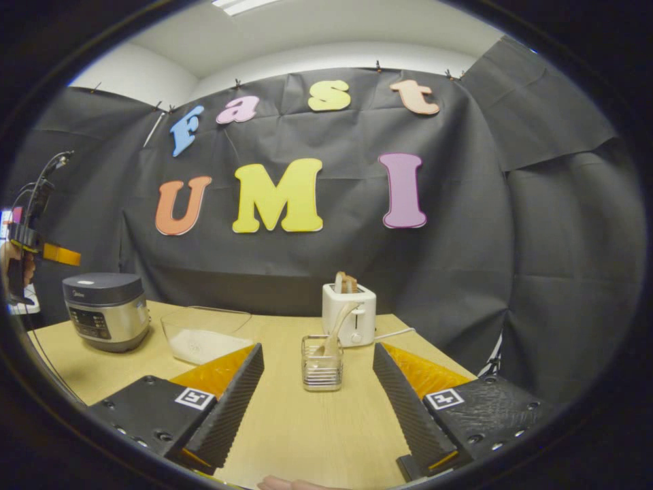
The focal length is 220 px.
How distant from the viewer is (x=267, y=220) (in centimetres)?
81.8

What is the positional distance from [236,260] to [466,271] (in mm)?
866

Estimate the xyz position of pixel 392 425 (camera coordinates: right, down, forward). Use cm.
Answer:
(10.8, 30.2, 21.7)

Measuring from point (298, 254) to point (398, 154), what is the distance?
555mm

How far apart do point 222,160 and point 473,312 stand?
125.2 cm

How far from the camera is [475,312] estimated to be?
0.646m

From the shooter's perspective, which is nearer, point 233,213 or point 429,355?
point 429,355

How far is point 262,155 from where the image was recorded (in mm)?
850

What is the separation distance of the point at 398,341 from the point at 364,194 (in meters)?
0.548

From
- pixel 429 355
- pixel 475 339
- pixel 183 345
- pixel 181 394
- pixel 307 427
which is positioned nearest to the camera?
pixel 181 394

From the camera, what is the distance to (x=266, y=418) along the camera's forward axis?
0.238 metres

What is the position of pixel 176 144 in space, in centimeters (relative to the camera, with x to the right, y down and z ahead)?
(-82.3, -67.5, 93.1)

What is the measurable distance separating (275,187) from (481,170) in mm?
814

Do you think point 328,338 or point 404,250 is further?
point 404,250

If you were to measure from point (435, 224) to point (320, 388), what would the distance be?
68.8 cm

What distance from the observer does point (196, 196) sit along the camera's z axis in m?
0.870

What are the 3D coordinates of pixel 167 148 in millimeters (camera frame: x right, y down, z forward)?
(-893, -670, 931)

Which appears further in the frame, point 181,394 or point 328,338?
point 328,338

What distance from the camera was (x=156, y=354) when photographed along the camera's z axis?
37.9cm

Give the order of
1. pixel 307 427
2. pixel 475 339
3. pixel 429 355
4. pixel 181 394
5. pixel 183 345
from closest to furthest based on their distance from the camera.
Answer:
pixel 181 394 → pixel 307 427 → pixel 183 345 → pixel 429 355 → pixel 475 339

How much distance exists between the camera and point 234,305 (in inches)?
32.61

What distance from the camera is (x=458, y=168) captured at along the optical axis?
0.708 metres

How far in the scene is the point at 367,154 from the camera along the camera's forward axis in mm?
777
